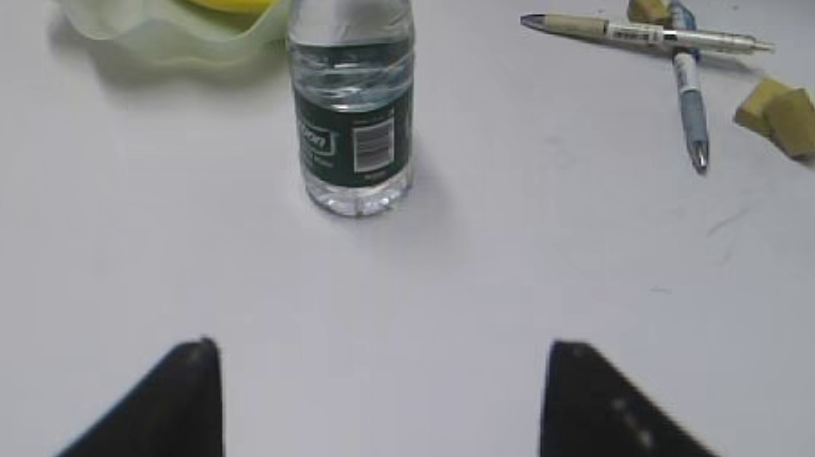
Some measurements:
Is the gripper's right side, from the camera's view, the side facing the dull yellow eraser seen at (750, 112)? yes
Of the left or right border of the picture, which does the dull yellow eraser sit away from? left
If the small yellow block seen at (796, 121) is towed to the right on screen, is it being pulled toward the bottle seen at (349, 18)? no
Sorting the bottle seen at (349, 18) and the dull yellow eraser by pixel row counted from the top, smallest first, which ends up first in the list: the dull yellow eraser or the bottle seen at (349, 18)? the bottle
